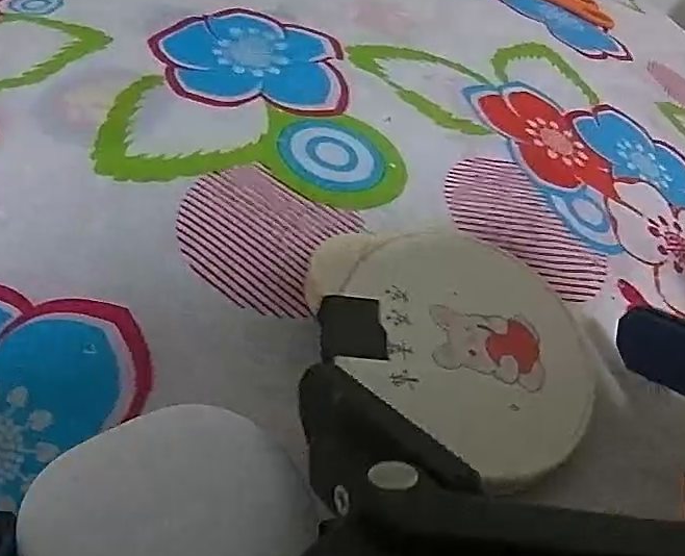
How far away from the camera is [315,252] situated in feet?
0.551

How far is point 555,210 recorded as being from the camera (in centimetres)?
21.8

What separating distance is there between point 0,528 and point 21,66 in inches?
7.21

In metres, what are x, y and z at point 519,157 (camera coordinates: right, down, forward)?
(0.069, -0.046, 0.234)

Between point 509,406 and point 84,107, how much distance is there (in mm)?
161

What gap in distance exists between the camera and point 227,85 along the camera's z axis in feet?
0.731

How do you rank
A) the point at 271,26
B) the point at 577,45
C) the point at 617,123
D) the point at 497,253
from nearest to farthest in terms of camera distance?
the point at 497,253 < the point at 271,26 < the point at 617,123 < the point at 577,45

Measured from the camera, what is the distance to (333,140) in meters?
0.213

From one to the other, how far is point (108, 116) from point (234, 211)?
61mm

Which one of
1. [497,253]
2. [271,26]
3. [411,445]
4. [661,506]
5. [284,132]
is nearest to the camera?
[411,445]

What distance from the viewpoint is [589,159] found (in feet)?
0.823

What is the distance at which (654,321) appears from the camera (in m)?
0.161

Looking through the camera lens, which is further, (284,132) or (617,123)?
(617,123)

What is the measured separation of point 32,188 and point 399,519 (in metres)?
0.146

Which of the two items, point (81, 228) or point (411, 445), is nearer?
point (411, 445)

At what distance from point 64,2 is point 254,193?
0.499ft

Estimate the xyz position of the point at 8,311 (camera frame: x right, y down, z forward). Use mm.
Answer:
(-80, 7, 140)

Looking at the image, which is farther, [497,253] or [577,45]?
[577,45]

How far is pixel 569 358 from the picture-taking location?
6.39 inches

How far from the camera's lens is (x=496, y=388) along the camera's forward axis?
5.90 inches

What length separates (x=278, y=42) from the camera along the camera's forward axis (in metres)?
0.250

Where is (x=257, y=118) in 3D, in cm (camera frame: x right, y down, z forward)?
(-2.7, -5.4, 21.2)

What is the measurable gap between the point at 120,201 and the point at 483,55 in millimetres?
194
